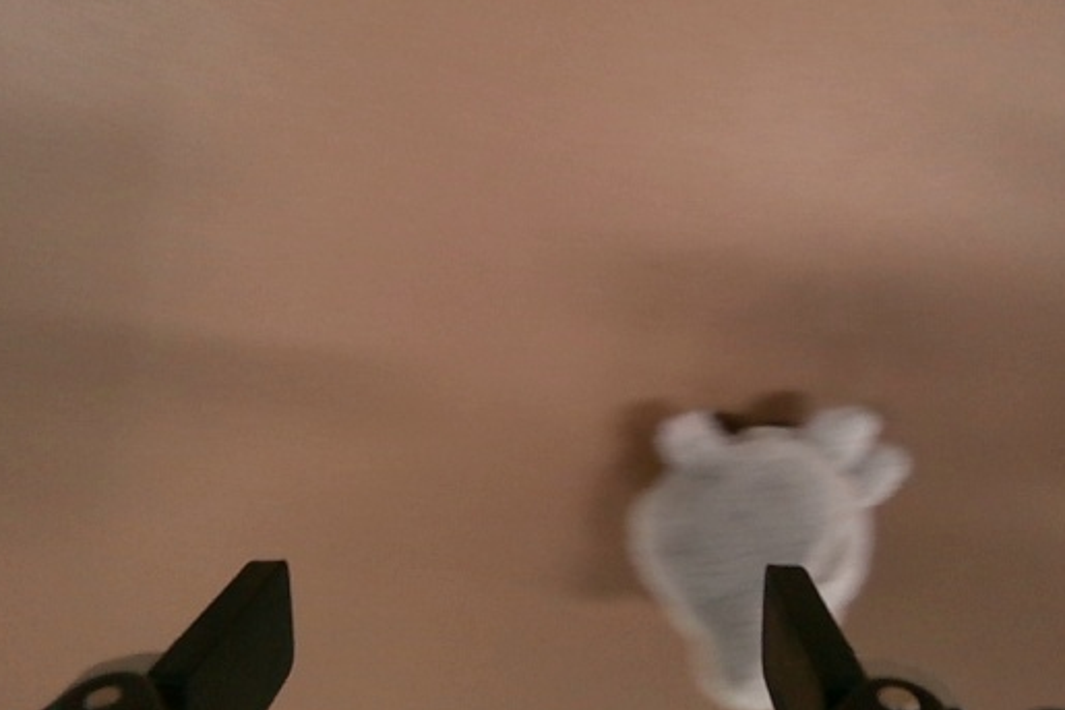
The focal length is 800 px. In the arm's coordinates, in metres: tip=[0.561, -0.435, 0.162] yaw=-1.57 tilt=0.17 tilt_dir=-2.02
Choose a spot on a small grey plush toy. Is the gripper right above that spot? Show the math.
Small grey plush toy: at (762, 495)
Where the gripper would land: (489, 396)
Offset right in the image ≈ 0.104 m
Offset up in the image ≈ -0.038 m
Image right, in the arm's axes = (cos(yaw), sin(yaw)) = (cos(-1.57), sin(-1.57)) = (0.001, -1.000)
Image up, in the arm's axes = (-sin(yaw), cos(yaw)) = (1.000, 0.001)
Move = offset right × image right + offset up × image up = 0.104 × (0.001, -1.000) + (-0.038) × (1.000, 0.001) = (-0.038, -0.104) m
Goal = tip + move = (0.561, -0.435) + (-0.038, -0.104) = (0.523, -0.539) m
Distance to move = √((-0.038)² + (-0.104)²) = 0.111 m
Lined up (within 0.02 m)? 0.111 ≥ 0.02, so no
